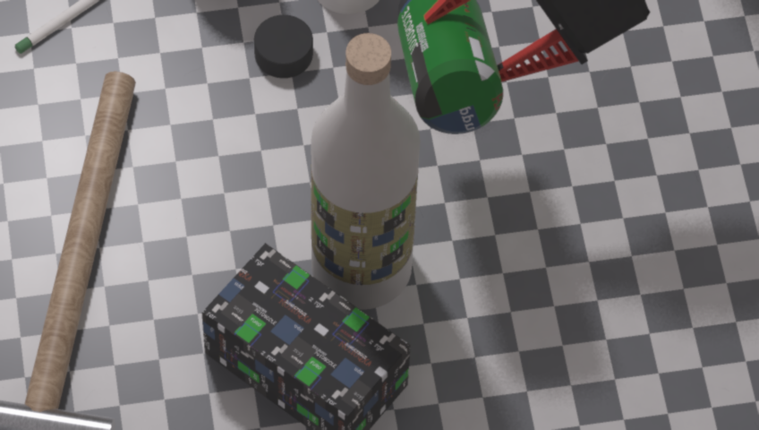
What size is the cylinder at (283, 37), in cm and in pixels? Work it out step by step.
Real span: about 5.1 cm
Opposite edges: (283, 14), (283, 78)
Span in the image = 78 - 14 = 64 px
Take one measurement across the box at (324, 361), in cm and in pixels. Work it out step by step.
Real span: about 14.9 cm
Opposite edges: (223, 288), (388, 407)
Span in the image = sqrt((388 - 223)^2 + (407 - 288)^2) = 203 px
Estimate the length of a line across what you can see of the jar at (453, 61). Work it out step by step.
Real span: about 6.2 cm
Opposite edges: (408, 72), (493, 52)
Span in the image = sqrt((493 - 408)^2 + (72 - 52)^2) = 87 px
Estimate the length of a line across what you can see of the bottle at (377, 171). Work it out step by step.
Real span: about 7.4 cm
Opposite edges: (311, 171), (417, 171)
Span in the image = 417 - 311 = 106 px
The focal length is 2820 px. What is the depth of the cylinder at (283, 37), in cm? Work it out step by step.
Distance = focal length * real span / span in the image = 2820 * 5.1 / 64 = 224.7 cm
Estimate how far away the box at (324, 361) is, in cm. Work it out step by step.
Distance = focal length * real span / span in the image = 2820 * 14.9 / 203 = 207.0 cm
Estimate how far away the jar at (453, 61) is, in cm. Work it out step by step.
Distance = focal length * real span / span in the image = 2820 * 6.2 / 87 = 201.0 cm
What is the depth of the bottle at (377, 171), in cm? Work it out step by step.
Distance = focal length * real span / span in the image = 2820 * 7.4 / 106 = 196.9 cm
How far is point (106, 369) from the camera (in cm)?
208.1
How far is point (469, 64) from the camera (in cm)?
197.2
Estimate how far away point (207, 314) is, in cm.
202.8
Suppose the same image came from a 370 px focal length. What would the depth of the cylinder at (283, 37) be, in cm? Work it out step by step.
Distance = focal length * real span / span in the image = 370 * 5.1 / 64 = 29.5 cm
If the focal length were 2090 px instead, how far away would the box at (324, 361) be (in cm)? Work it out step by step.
Distance = focal length * real span / span in the image = 2090 * 14.9 / 203 = 153.4 cm
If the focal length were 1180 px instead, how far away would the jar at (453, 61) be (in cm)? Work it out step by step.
Distance = focal length * real span / span in the image = 1180 * 6.2 / 87 = 84.1 cm
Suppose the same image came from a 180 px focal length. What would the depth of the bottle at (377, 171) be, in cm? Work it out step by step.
Distance = focal length * real span / span in the image = 180 * 7.4 / 106 = 12.6 cm
